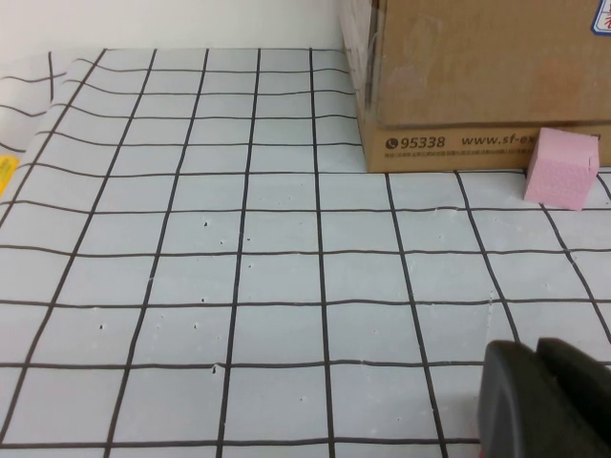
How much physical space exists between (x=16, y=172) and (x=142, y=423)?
0.229 m

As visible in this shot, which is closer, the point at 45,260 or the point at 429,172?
the point at 45,260

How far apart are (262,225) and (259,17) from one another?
26.3cm

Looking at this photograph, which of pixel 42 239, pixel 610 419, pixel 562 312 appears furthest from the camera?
pixel 42 239

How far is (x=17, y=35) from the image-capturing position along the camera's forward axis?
0.530m

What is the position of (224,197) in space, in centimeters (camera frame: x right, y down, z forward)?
(-5.1, -2.6, 38.0)

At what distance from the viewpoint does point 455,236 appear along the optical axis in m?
0.347

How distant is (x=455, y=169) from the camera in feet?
1.288

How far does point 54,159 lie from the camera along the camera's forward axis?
414mm

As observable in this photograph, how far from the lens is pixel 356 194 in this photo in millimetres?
380

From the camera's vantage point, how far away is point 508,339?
0.289m

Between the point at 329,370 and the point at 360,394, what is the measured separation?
0.019 metres

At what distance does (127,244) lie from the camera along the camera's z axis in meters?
0.346

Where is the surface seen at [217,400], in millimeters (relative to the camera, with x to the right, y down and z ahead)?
(-39, 75, 265)

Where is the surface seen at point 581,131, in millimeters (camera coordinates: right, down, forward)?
(180, -68, 374)

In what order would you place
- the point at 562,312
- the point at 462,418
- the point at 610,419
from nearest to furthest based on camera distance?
1. the point at 610,419
2. the point at 462,418
3. the point at 562,312

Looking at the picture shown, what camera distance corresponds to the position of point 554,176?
1.157ft

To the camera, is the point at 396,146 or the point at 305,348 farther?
the point at 396,146

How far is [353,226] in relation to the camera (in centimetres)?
35.6

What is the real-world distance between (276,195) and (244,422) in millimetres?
166

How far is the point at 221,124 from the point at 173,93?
0.067 metres

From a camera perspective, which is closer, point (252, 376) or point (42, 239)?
point (252, 376)

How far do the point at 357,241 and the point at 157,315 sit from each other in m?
0.123
